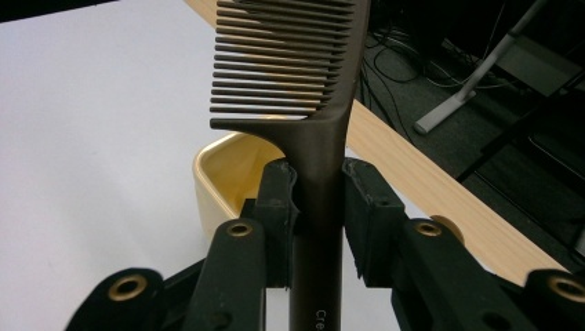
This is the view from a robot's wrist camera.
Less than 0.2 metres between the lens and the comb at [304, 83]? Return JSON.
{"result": true}
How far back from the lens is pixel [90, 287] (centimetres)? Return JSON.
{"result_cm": 23.2}
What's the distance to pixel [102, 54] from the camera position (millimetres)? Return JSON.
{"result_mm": 380}
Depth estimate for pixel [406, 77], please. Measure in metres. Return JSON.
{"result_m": 1.601}
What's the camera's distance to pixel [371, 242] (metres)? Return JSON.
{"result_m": 0.076}
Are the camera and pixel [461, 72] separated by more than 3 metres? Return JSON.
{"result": false}
